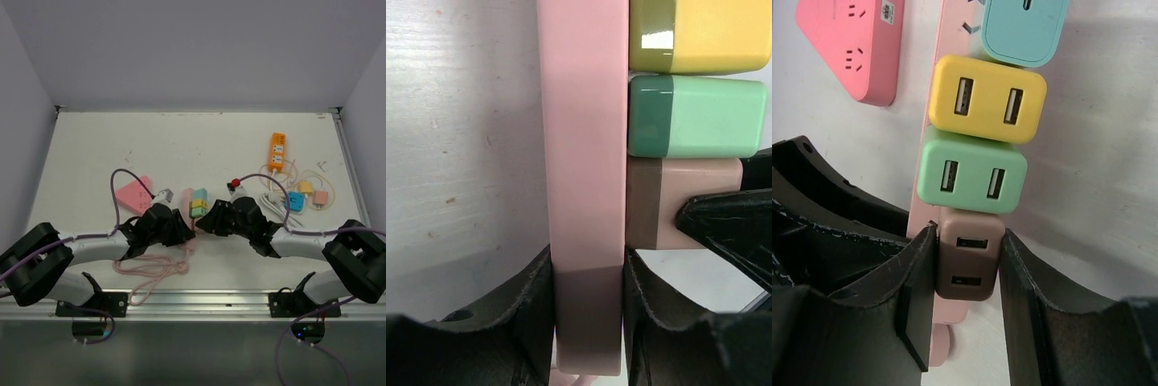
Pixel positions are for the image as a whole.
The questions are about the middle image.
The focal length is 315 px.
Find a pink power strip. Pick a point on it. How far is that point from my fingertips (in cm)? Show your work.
Where the fingertips would meet: at (591, 247), depth: about 14.8 cm
Pink power strip: at (583, 121), depth: about 9.7 cm
Ahead = object depth - fingertip depth = 9.7 - 14.8 = -5.1 cm
Right of the fingertips: about 0.0 cm
Down from the fingertips: about -4.8 cm
Total distance = sqrt(ahead^2 + right^2 + down^2) = sqrt((-5.1)^2 + 0.0^2 + (-4.8)^2) = 7.0 cm
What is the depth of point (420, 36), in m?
0.111
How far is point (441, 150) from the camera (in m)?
0.123
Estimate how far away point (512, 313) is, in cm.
7.2
